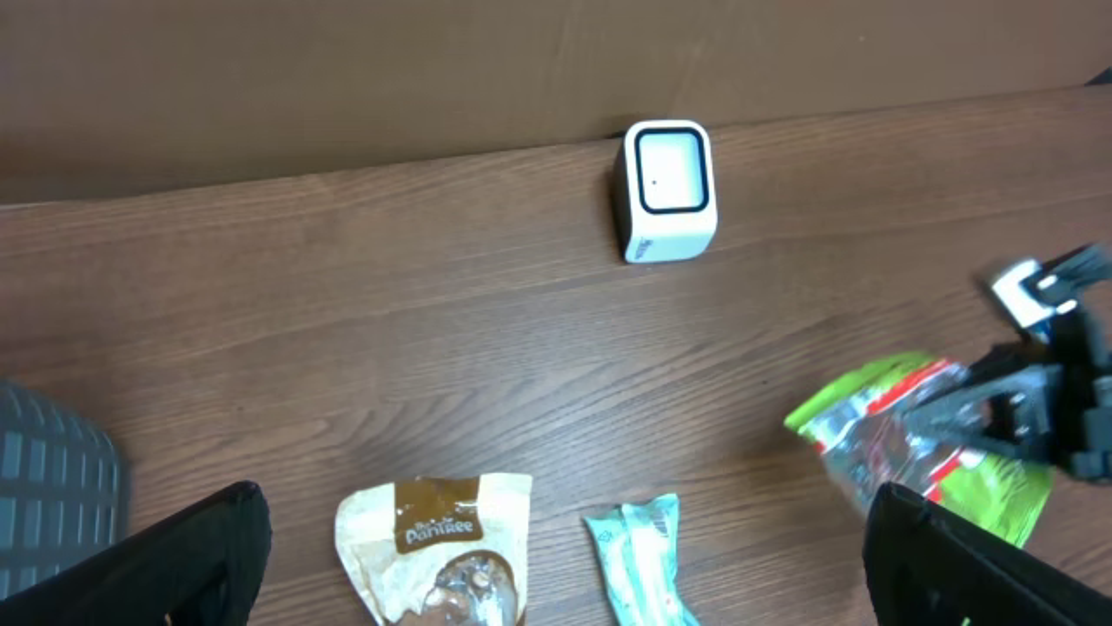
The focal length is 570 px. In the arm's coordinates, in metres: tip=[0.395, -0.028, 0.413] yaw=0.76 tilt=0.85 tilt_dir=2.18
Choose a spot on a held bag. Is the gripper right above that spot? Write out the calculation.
Held bag: pixel (920, 442)
Where the gripper would land: (477, 535)
Error right in the picture: about 0.289 m
Error up in the picture: about 0.059 m
Picture right, in the arm's axes = (cos(yaw), sin(yaw)) = (cos(0.76), sin(0.76)) = (0.725, 0.689)
Picture up, in the arm's axes = (-sin(yaw), cos(yaw)) = (-0.689, 0.725)
Move = error right * picture right + error up * picture up = 0.289 * (0.725, 0.689) + 0.059 * (-0.689, 0.725) = (0.169, 0.242) m
Goal = tip + move = (0.395, -0.028) + (0.169, 0.242) = (0.564, 0.214) m
Length of the move = sqrt(0.169^2 + 0.242^2) = 0.295 m
Lined up (within 0.02 m)? 0.295 >= 0.02, so no
